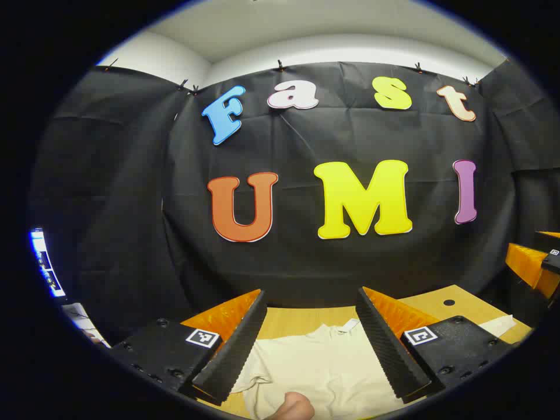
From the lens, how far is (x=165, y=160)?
78.4cm

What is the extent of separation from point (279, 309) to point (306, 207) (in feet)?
1.589

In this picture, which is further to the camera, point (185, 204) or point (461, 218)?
point (185, 204)

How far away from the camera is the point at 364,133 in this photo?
1.978 ft

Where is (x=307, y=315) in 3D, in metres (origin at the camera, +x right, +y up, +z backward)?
(0.087, -0.458, -0.601)

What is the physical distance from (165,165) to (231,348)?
3.171 ft

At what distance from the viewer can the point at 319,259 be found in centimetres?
63.4

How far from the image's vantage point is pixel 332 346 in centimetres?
39.4

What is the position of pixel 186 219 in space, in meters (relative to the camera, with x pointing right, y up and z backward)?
(-0.416, -0.044, -0.755)

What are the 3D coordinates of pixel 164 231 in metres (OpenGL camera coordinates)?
(-0.561, -0.106, -0.765)

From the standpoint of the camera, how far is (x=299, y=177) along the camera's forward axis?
2.178 ft

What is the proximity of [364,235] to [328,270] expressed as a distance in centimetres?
19.5

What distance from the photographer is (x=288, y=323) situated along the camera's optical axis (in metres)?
0.561

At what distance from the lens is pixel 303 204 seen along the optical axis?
0.655 m

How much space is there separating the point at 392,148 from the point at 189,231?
2.983 feet

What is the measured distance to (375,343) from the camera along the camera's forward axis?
0.238 ft

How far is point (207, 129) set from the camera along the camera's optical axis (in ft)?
2.608

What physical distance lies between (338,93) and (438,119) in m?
0.485

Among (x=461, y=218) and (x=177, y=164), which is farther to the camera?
(x=177, y=164)

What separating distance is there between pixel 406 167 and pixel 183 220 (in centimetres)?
93.9
